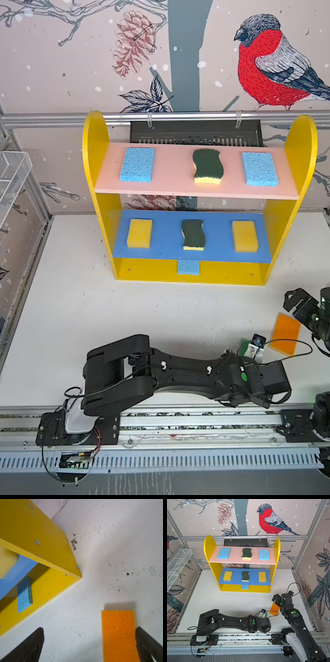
Query: Need the farther of the orange sponge at pixel (118, 635) and the spot at (52, 650) from the camera.
a: the spot at (52, 650) b: the orange sponge at pixel (118, 635)
Result: a
Query: Estimate how far the spot at (52, 650) lies from the spot at (45, 541) in the physical scene.
a: 89.2 cm b: 28.4 cm c: 50.3 cm
Result: b
Query: The spot at (122, 632) is it farther from camera than the spot at (97, 634)?
a: No b: Yes
Result: a
Query: How far away does the spot at (103, 511) sit from the point where this was shot?
a: 13.5 cm b: 29.0 cm
Result: b
